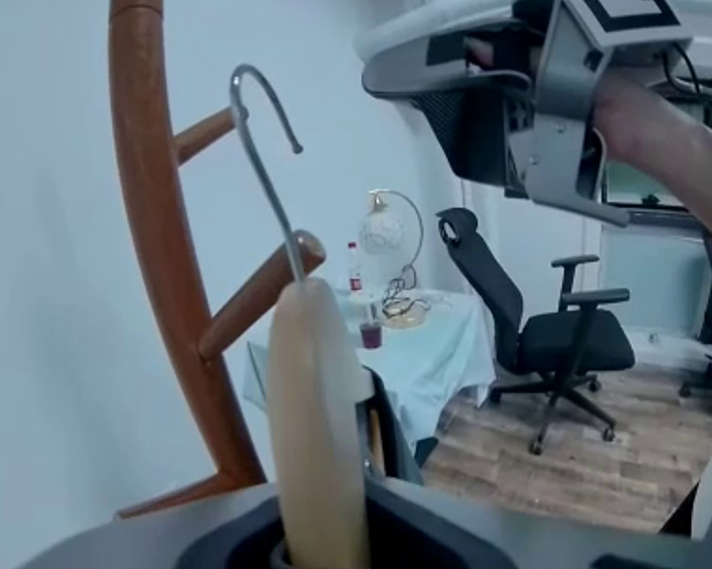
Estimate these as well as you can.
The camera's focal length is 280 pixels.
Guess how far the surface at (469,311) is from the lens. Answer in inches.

34.1 inches

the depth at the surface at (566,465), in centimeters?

82.3 centimeters

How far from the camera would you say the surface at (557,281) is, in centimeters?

146.2 centimeters

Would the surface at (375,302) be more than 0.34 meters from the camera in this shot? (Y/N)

Y

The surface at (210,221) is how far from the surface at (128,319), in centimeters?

36.2 centimeters

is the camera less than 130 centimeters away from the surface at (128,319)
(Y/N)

Y

